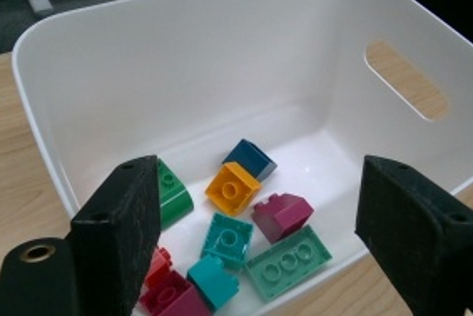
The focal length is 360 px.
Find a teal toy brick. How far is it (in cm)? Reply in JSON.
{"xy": [279, 268], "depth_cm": 26.4}
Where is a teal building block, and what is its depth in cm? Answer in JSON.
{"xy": [214, 283], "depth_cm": 23.8}
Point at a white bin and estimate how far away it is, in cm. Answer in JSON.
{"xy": [167, 74], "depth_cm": 26.5}
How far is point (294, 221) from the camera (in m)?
0.267
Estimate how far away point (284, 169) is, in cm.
33.4
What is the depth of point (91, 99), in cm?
23.9
